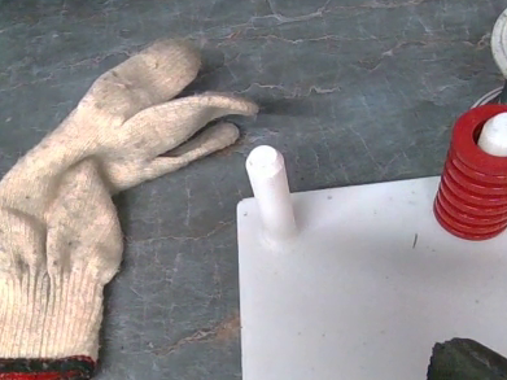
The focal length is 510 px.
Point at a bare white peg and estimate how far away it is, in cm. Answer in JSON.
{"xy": [270, 191], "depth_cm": 18.8}
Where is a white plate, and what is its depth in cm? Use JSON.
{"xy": [388, 371], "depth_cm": 18.8}
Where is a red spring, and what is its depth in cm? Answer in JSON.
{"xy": [483, 182], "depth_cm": 17.1}
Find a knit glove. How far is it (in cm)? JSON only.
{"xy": [69, 219], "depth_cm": 24.8}
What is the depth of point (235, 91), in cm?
29.4
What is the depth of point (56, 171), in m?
0.240
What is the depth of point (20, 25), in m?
0.383
